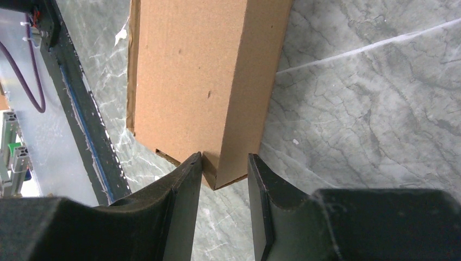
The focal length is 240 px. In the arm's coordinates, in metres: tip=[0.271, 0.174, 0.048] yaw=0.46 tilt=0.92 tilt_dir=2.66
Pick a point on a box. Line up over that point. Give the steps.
Box: at (205, 43)
Going straight down, the gripper lands at: (225, 159)
Error right in the image ≈ -0.005 m
Error up in the image ≈ 0.068 m
Image right, in the arm's axes = (cos(yaw), sin(yaw)) = (cos(0.46), sin(0.46)) = (0.896, 0.444)
Image up, in the arm's axes = (-sin(yaw), cos(yaw)) = (-0.444, 0.896)
Move = error right × image right + error up × image up = -0.005 × (0.896, 0.444) + 0.068 × (-0.444, 0.896) = (-0.035, 0.059) m
Goal = tip + move = (0.271, 0.174) + (-0.035, 0.059) = (0.236, 0.233) m
Length of the move = √((-0.035)² + 0.059²) = 0.069 m
Already lined up (within 0.02 m)? 0.069 ≥ 0.02, so no
